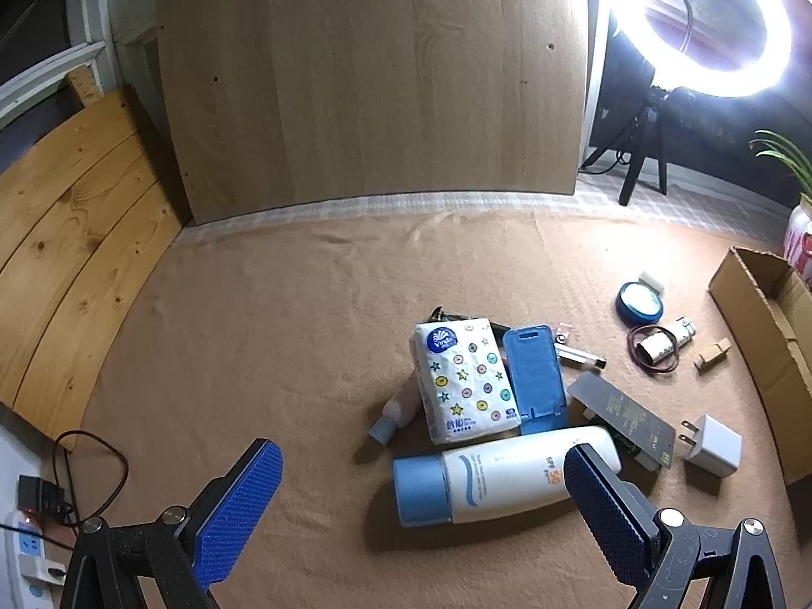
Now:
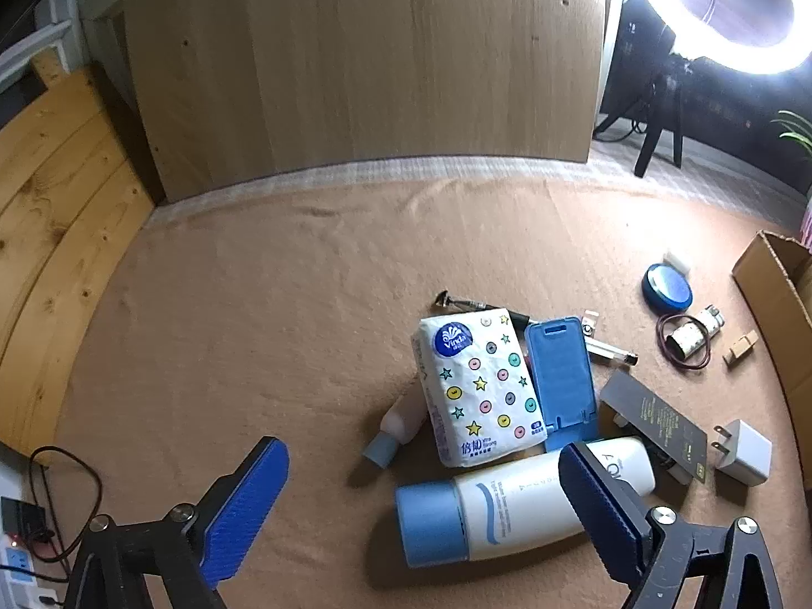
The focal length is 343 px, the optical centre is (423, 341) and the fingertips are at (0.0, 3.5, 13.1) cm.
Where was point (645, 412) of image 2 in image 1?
[611, 406]
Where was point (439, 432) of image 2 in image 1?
[429, 414]
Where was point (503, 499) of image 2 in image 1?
[481, 467]
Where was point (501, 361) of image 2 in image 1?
[481, 358]
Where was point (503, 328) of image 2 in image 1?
[483, 333]
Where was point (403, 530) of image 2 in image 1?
[398, 496]
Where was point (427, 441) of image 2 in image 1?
[421, 423]
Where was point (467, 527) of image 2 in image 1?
[450, 492]
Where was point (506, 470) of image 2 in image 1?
[485, 446]
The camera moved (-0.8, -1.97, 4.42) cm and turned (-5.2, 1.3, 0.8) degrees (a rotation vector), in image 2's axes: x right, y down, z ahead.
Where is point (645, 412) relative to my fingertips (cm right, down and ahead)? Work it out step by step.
Same point in image 1: (611, 406)
Lens distortion: too large to triangulate
Depth ~ 17.8 cm
Right of the camera ~ 13.8 cm
Down from the camera ~ 4.4 cm
From the fingertips = (right, down, depth) - fingertips = (13.8, 4.4, 17.8) - (0.0, 3.5, 13.1) = (13.8, 0.9, 4.7) cm
Between the fingers? no
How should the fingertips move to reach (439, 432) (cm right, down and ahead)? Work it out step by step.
Same point in image 1: (429, 414)
Lens distortion: small
Without the rotation = (429, 414) rotated by (5.2, -1.3, -0.8) degrees = (422, 382)
Disparity in y = 382 - 432 = -50 px
Pixels from centre = 382 - 341 = 41 px
Depth = (focal length * move down - pixels from centre * move ahead) / disparity = (343 * (-1.97) - 41 * 4.42) / (-50) = (-675.71 - 181.22) / (-50) = -856.93 / (-50) = 17.1 cm
Right of the camera = (x - centre x) * depth / focal length = (439 - 423) * 17.1 / 343 = 0.8 cm
Down from the camera = (y - centre y) * depth / focal length = (432 - 341) * 17.1 / 343 = 4.5 cm
From the fingertips = (right, down, depth) - fingertips = (0.8, 4.5, 17.1) - (0.0, 3.5, 13.1) = (0.8, 1.0, 4.0) cm
Between the fingers? no
